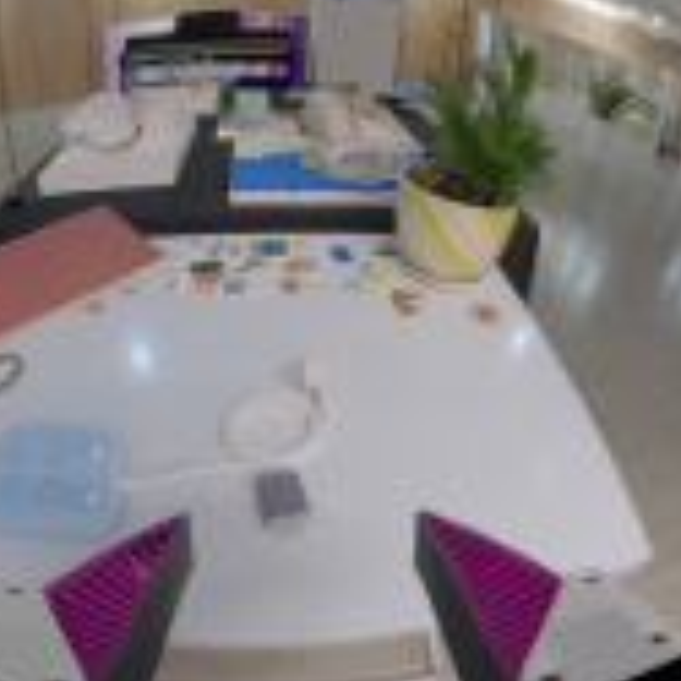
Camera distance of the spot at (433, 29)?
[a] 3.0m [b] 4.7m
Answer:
b
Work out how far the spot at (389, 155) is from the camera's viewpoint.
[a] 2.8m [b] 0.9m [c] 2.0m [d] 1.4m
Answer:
b
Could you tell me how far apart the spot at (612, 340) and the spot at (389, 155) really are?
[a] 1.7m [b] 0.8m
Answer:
a
